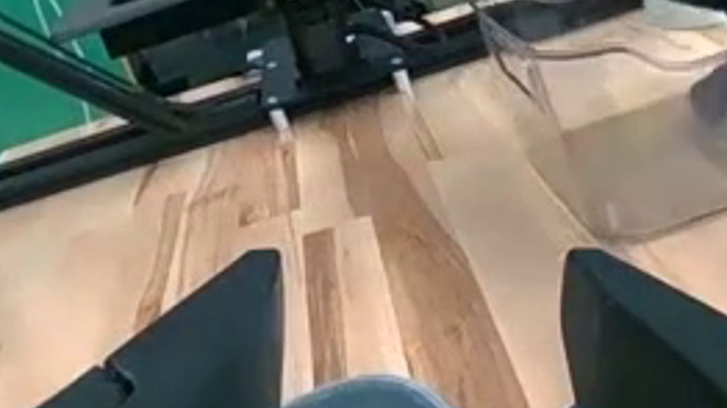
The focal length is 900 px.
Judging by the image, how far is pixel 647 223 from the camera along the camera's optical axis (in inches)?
17.97

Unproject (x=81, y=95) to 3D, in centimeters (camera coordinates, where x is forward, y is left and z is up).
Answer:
(73.8, 23.3, 9.0)

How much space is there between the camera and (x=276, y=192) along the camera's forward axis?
0.634 metres

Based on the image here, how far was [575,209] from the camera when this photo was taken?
480 mm

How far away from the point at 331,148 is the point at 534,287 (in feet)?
0.885

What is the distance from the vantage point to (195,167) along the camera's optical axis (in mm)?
722

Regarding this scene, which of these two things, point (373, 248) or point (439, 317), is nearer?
point (439, 317)

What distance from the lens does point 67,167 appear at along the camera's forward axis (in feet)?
2.556

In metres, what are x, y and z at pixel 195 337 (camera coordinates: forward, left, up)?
(0.080, 0.015, -0.012)

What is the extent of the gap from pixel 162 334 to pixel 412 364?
33.8 cm

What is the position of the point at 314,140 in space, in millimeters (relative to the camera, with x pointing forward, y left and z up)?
(701, 38, 51)

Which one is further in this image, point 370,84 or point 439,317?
point 370,84

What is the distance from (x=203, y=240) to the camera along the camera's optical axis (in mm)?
598

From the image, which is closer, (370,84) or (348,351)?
(348,351)

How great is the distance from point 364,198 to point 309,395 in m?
0.281

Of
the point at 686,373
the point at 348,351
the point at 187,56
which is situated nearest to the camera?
the point at 686,373

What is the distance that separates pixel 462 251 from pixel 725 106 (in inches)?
5.95

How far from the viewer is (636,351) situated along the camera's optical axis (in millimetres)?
86

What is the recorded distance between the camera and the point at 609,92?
0.448 m

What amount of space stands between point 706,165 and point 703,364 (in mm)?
408

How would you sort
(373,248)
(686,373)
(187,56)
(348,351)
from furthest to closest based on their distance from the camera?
(187,56) → (373,248) → (348,351) → (686,373)

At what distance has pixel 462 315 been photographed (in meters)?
0.433

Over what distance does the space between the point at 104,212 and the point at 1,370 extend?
0.635 feet
